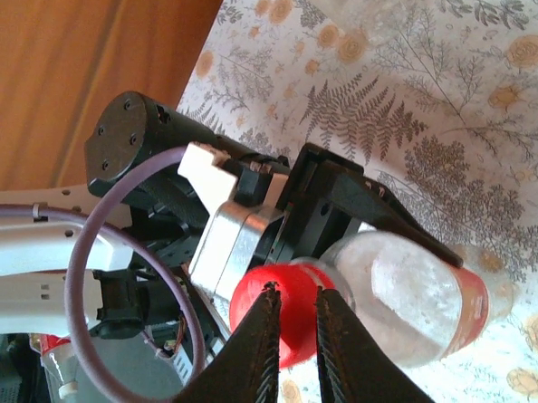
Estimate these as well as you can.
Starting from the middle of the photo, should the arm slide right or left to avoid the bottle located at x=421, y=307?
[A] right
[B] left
B
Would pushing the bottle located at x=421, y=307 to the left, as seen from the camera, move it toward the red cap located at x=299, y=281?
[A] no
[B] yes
B
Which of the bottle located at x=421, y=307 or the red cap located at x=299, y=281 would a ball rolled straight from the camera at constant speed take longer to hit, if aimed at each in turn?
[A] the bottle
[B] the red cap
A
